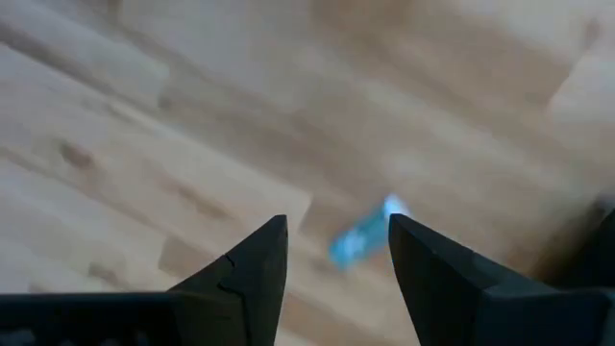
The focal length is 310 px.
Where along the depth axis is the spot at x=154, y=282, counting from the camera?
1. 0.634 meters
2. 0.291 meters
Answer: 2. 0.291 meters
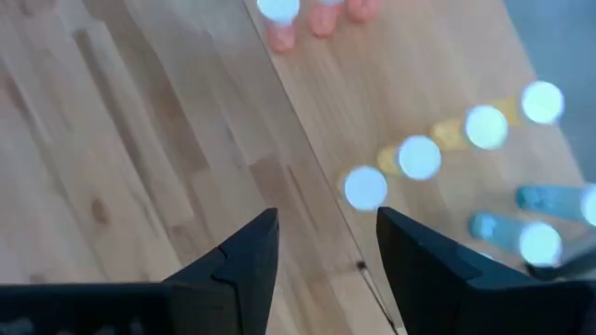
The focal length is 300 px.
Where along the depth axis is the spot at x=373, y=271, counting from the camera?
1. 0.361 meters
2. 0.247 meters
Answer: 2. 0.247 meters
